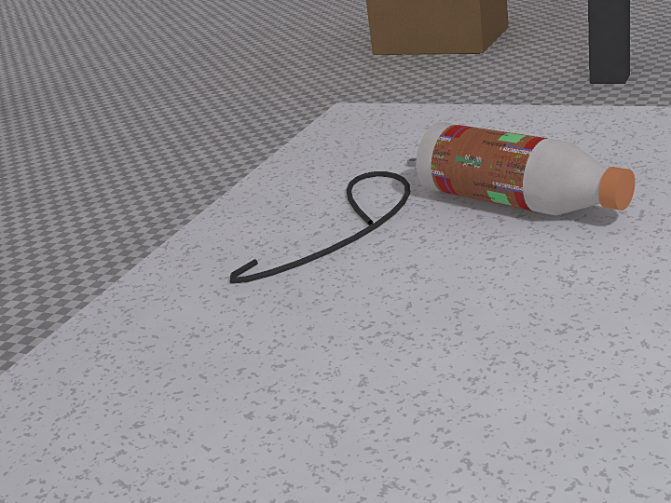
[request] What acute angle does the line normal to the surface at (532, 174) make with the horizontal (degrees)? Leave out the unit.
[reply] 25
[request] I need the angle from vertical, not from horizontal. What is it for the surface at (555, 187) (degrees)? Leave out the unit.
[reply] 8
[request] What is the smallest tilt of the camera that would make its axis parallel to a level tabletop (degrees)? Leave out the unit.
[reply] 26
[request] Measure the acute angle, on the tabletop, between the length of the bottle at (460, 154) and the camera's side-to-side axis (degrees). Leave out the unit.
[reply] 42
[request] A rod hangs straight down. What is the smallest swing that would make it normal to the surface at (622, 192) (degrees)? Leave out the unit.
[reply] 90
